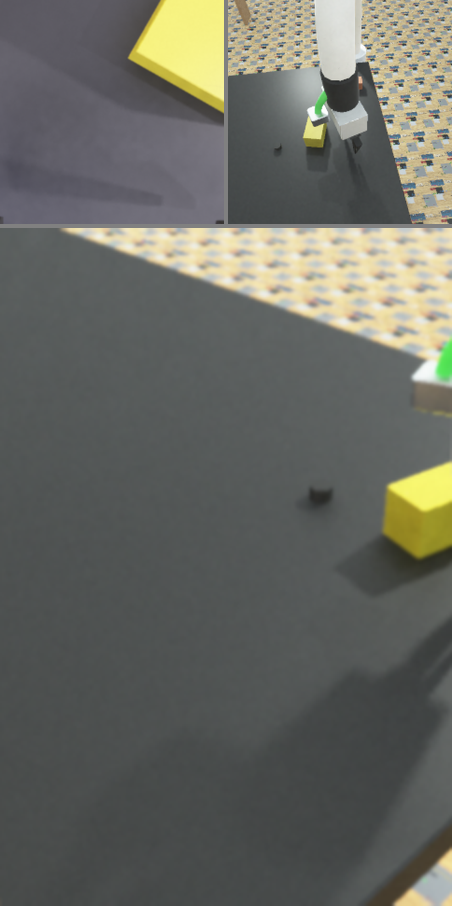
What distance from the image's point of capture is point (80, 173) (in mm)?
135

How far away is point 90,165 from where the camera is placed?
0.14 m

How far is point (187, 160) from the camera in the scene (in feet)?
0.44

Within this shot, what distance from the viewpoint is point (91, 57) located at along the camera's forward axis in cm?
12.8

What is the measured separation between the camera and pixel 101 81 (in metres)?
0.13

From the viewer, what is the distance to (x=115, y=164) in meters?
0.14

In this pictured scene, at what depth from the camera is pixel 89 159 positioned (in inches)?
5.29
